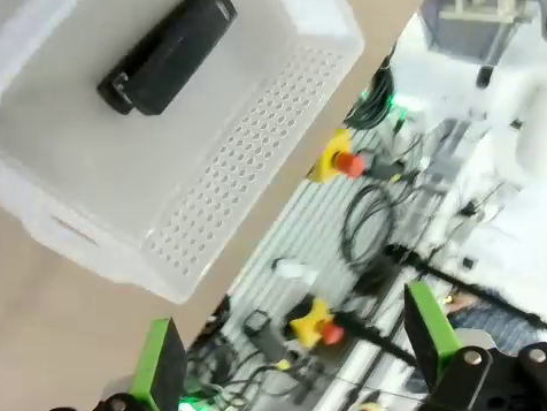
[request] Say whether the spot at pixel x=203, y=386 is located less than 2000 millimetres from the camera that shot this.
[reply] Yes.
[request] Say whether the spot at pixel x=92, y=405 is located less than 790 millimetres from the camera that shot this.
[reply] Yes.
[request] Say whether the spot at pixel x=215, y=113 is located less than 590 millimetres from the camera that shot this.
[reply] Yes.
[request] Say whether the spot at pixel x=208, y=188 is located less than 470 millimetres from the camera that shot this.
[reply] Yes.
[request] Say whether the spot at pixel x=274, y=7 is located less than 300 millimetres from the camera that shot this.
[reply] No.
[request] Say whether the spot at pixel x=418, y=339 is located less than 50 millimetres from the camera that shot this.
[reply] No.
